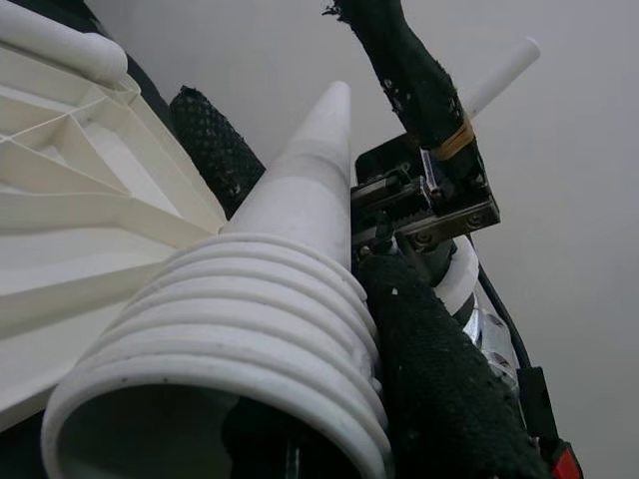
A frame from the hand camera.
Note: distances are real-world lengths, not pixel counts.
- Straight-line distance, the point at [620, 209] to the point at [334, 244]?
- 620 millimetres.
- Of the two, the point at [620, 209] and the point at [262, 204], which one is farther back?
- The point at [620, 209].
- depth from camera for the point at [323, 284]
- 86 millimetres.
